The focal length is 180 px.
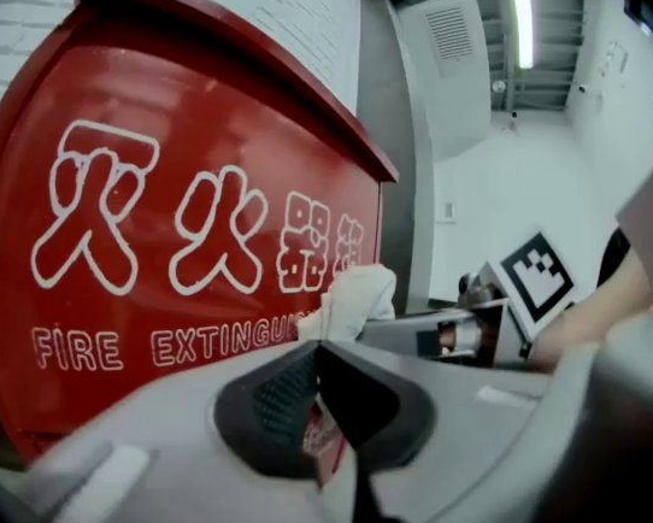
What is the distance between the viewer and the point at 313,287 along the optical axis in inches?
5.44

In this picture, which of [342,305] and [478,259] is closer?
[342,305]

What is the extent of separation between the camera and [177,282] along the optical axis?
0.212 feet

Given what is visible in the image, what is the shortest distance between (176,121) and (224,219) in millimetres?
55

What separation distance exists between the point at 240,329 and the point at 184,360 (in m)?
0.03

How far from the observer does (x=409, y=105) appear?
417 millimetres

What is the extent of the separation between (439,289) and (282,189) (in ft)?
9.42

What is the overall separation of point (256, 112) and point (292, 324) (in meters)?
0.14

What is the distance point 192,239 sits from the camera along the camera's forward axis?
0.225 feet

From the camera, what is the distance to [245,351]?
9.5 centimetres

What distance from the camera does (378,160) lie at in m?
0.20

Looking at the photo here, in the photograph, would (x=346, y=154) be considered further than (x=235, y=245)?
Yes

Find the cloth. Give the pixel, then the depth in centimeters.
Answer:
(358,301), 14.6 centimeters

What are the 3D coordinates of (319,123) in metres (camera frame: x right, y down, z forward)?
(-0.004, -0.117, 0.131)

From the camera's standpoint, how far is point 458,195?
2.29 meters

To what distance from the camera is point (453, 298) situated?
2.30 m

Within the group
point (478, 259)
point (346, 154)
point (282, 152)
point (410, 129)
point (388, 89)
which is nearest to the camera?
point (282, 152)

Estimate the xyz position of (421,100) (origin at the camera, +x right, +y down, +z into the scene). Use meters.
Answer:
(0.439, -0.705, 0.598)
